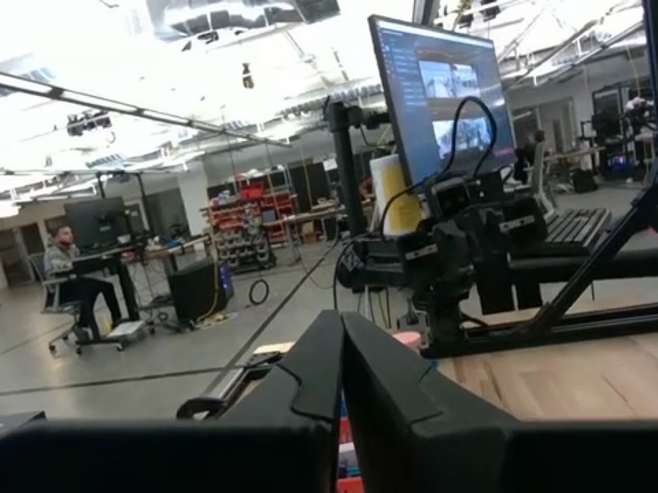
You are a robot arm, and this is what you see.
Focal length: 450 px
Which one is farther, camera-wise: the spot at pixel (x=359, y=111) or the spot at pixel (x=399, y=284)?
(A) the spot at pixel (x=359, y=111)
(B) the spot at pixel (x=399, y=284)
A
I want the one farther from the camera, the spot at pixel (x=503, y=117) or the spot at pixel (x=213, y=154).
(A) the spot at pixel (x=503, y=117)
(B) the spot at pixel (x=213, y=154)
B
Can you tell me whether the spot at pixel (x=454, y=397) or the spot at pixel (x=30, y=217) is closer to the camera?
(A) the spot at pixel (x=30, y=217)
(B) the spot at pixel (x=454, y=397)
B
